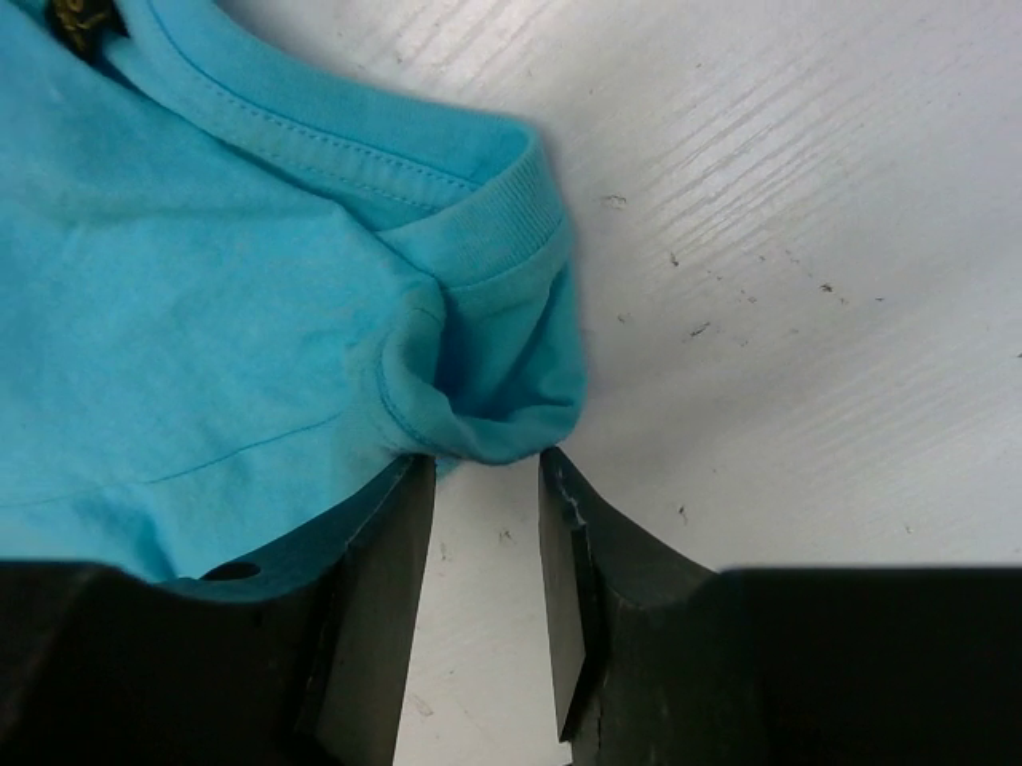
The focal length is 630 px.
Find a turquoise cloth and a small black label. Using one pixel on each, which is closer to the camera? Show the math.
Turquoise cloth: pixel (285, 278), depth ≈ 14.9 cm
Small black label: pixel (83, 27), depth ≈ 12.3 cm
Depths: 12.3 < 14.9
Closer to the camera: small black label
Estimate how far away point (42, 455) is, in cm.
17.1
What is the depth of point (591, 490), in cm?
11.2
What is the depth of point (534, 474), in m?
0.176
